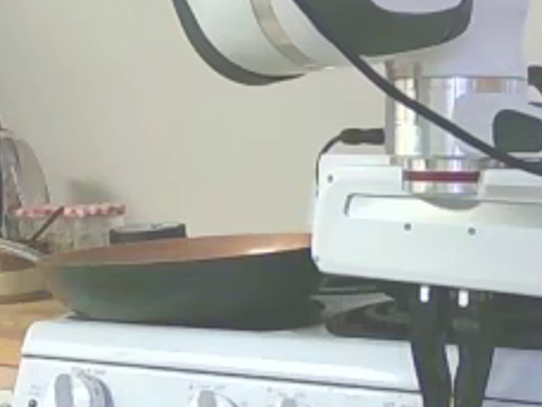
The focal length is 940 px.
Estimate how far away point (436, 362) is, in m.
0.588
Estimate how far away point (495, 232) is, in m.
0.547
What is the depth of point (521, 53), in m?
0.549
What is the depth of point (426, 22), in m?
0.485
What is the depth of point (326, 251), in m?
0.624
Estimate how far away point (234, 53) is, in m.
0.554
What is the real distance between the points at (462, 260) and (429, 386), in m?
0.087
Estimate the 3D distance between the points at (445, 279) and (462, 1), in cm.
16.7
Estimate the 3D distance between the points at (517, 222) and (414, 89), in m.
0.096
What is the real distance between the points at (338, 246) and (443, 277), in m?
0.080
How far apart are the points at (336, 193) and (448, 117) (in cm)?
11.0
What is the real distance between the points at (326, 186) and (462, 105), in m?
0.124
